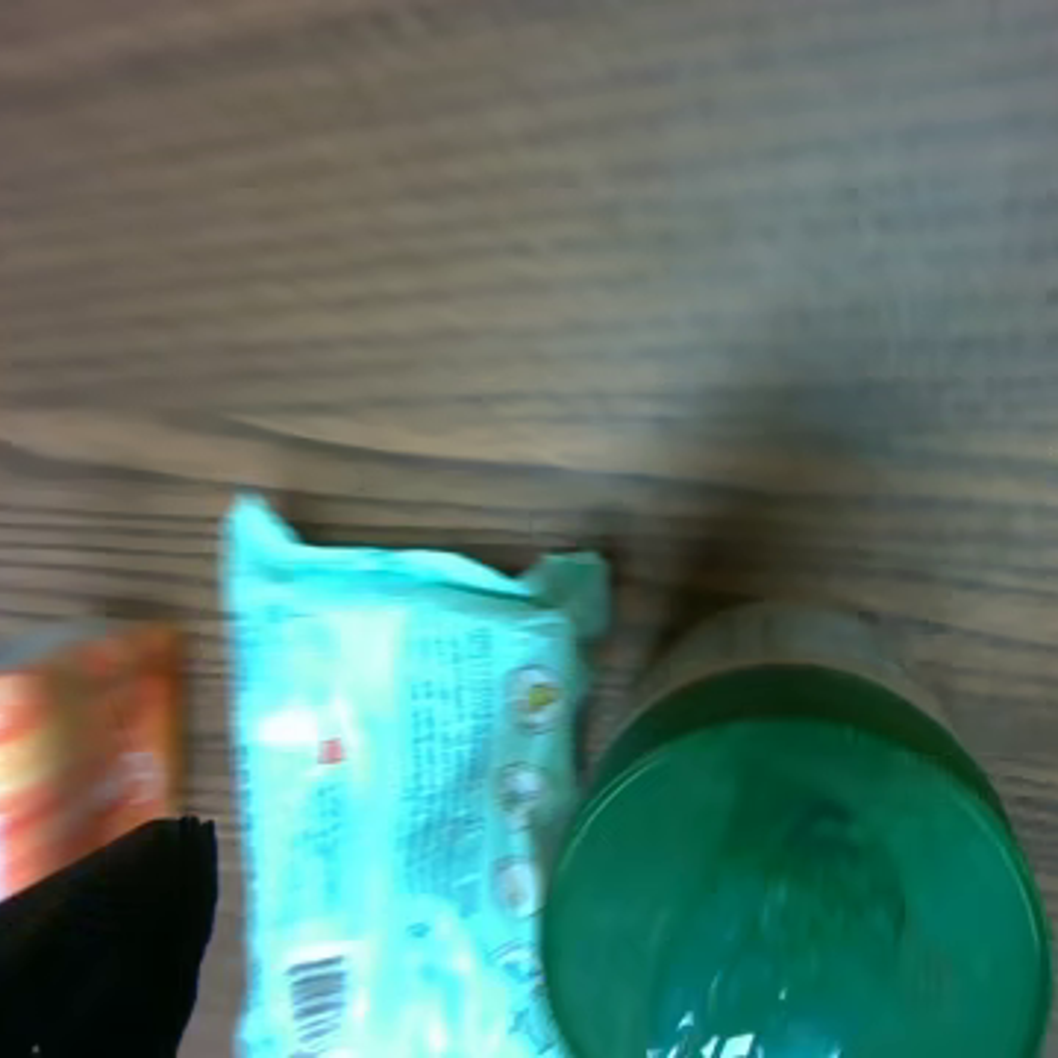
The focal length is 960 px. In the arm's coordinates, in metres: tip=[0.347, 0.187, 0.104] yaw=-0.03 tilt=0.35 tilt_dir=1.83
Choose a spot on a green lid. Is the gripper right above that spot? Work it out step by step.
Green lid: pixel (797, 912)
Where the gripper would land: (679, 796)
Gap right in the picture ~ 0.014 m
Gap up in the picture ~ -0.012 m
Picture right, in the arm's axes = (cos(yaw), sin(yaw)) = (cos(-0.03), sin(-0.03)) = (1.000, -0.030)
Picture up, in the arm's axes = (-sin(yaw), cos(yaw)) = (0.030, 1.000)
Move = gap right * picture right + gap up * picture up = 0.014 * (1.000, -0.030) + (-0.012) * (0.030, 1.000) = (0.014, -0.012) m
New position = tip + move = (0.347, 0.187) + (0.014, -0.012) = (0.361, 0.175) m
Distance to move = sqrt(0.014**2 + (-0.012)**2) = 0.018 m
Lined up (within 0.02 m)? 0.018 < 0.02, so yes
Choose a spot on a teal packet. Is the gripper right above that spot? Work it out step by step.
Teal packet: pixel (412, 674)
Where the gripper would land: (679, 796)
Gap right in the picture ~ -0.056 m
Gap up in the picture ~ -0.002 m
Picture right, in the arm's axes = (cos(yaw), sin(yaw)) = (cos(-0.03), sin(-0.03)) = (1.000, -0.030)
Picture up, in the arm's axes = (-sin(yaw), cos(yaw)) = (0.030, 1.000)
Move = gap right * picture right + gap up * picture up = -0.056 * (1.000, -0.030) + (-0.002) * (0.030, 1.000) = (-0.056, 0.000) m
New position = tip + move = (0.347, 0.187) + (-0.056, 0.000) = (0.291, 0.187) m
Distance to move = sqrt((-0.056)**2 + 0.000**2) = 0.056 m
Lined up (within 0.02 m)? 0.056 >= 0.02, so no
